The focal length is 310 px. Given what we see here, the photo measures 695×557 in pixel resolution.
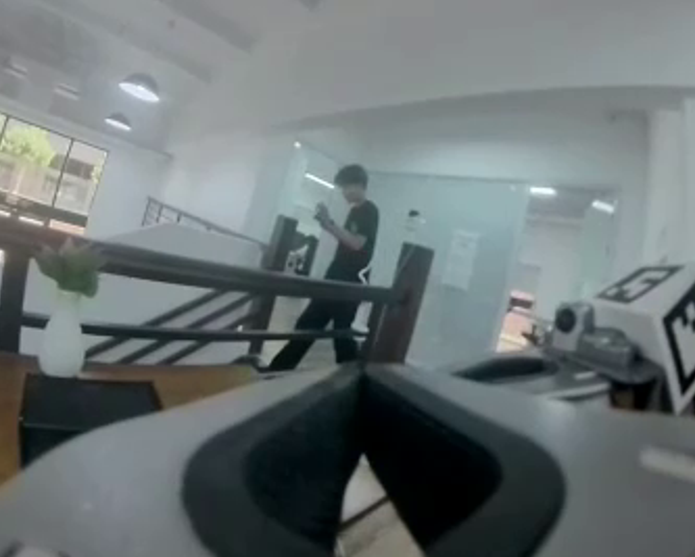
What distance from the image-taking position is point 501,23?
4.412ft

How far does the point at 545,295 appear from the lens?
329.5 cm

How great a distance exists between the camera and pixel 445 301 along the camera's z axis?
362.1 centimetres

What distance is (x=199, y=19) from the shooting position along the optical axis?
2.95 m

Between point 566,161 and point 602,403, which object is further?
point 566,161

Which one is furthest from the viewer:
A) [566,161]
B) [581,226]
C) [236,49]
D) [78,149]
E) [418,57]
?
[78,149]

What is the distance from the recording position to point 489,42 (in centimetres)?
140.0

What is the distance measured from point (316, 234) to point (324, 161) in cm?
108.6

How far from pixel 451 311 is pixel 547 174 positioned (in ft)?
6.05

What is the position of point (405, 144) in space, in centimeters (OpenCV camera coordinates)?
(80.5, -179.8, 395.7)

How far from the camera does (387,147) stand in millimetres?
4145

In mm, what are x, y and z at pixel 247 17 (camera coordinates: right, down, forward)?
(-1323, -3264, 3039)

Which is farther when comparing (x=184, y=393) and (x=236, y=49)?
(x=236, y=49)

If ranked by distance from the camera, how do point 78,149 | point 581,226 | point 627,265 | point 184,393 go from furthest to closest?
point 78,149 > point 581,226 > point 627,265 > point 184,393

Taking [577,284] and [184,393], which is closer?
[184,393]

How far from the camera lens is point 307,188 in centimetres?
431.5

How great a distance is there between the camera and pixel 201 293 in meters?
2.44

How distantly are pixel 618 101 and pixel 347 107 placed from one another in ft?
5.85

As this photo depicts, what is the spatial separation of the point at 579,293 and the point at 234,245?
11.105 feet

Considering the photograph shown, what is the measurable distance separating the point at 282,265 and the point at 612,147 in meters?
3.45

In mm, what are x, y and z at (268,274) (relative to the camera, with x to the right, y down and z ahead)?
(-276, -10, 1091)

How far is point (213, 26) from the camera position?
3.10m

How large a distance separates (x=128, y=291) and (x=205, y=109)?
3.83m
